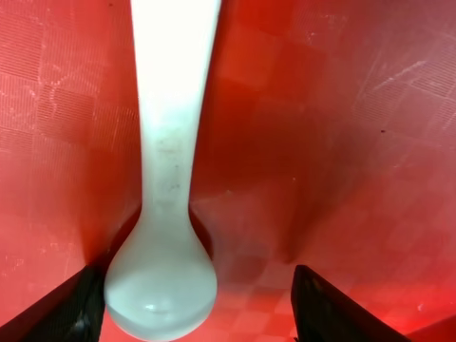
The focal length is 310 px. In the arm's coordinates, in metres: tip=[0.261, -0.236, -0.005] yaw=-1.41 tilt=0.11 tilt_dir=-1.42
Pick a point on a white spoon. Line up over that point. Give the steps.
White spoon: pixel (161, 283)
Spot straight below the gripper: (196, 280)
Offset right in the picture ≈ -0.010 m
Offset up in the picture ≈ 0.008 m
Picture right, in the arm's axes = (cos(yaw), sin(yaw)) = (cos(-1.41), sin(-1.41)) = (0.160, -0.987)
Picture up, in the arm's axes = (-sin(yaw), cos(yaw)) = (0.987, 0.160)
Move = offset right · picture right + offset up · picture up = -0.010 · (0.160, -0.987) + 0.008 · (0.987, 0.160) = (0.006, 0.011) m
Target = tip + move = (0.261, -0.236) + (0.006, 0.011) = (0.267, -0.225) m
Distance to move = √(0.006² + 0.011²) = 0.013 m
Lined up before the move (within 0.02 m)? 0.013 < 0.02, so yes
